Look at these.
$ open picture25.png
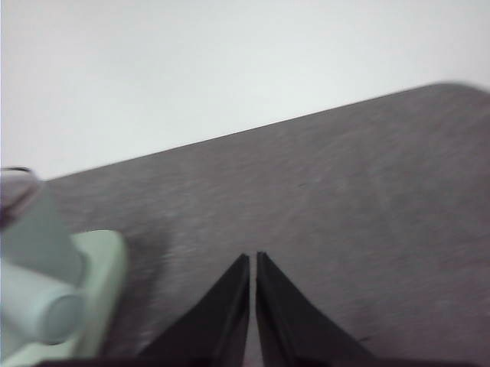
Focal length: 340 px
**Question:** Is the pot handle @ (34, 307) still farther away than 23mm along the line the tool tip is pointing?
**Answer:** yes

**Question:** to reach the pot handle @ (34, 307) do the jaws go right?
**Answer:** no

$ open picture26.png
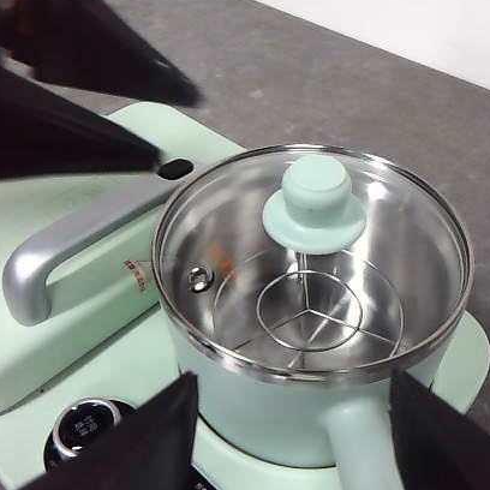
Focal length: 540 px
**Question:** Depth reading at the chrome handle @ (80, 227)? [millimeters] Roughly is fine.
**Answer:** Estimated at 296mm.

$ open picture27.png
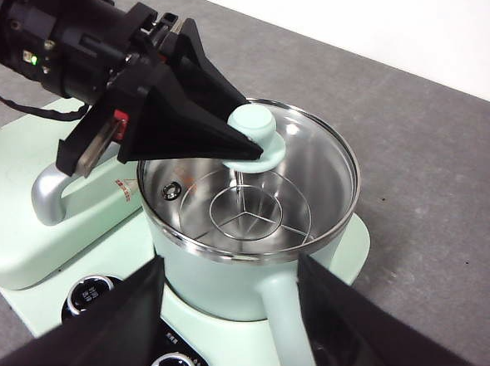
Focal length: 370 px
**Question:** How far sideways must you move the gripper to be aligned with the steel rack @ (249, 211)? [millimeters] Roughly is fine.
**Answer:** About 15mm to the right, I think.

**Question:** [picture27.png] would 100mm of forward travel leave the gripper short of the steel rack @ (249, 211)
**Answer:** yes

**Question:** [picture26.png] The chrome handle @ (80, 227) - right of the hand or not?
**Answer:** no

